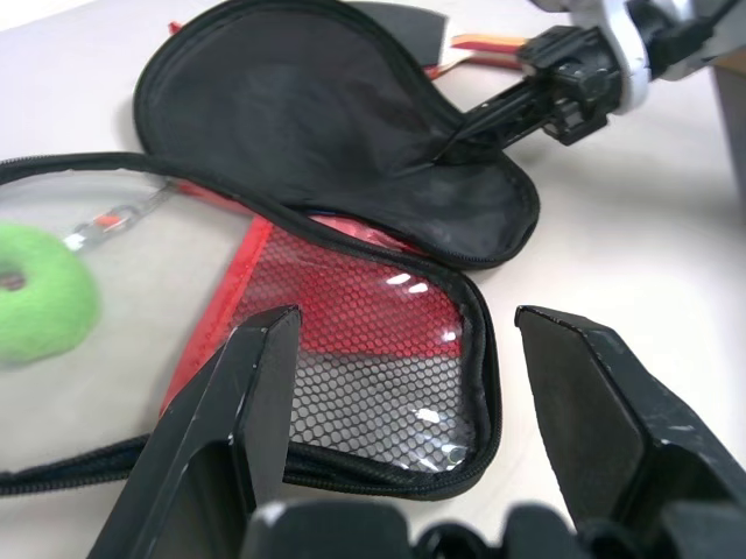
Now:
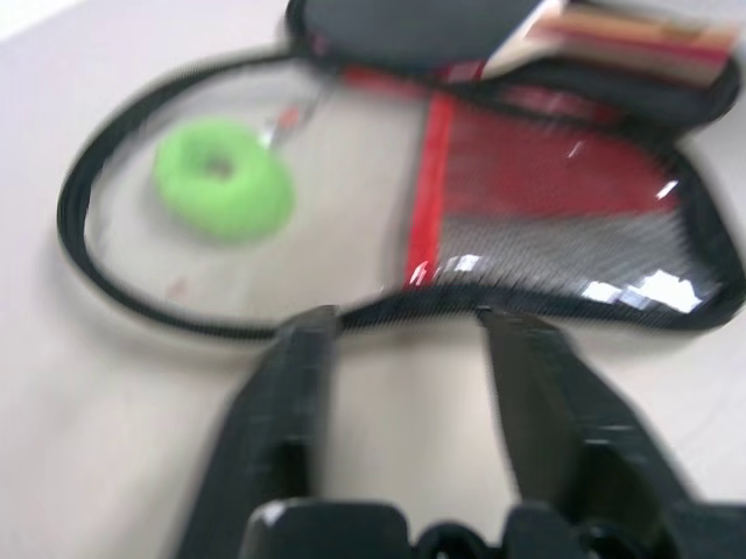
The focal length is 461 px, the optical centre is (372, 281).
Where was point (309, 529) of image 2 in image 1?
on the gripper
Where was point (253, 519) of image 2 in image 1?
on the gripper
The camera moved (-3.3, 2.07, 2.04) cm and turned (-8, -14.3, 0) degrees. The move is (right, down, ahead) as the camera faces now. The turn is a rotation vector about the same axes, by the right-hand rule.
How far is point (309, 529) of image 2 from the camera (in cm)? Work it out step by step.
Same point in image 1: it moves with the camera, so can't triangulate
Depth ≈ 5.5 cm
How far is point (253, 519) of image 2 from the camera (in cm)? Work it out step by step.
Same point in image 1: it moves with the camera, so can't triangulate
Depth ≈ 5.9 cm
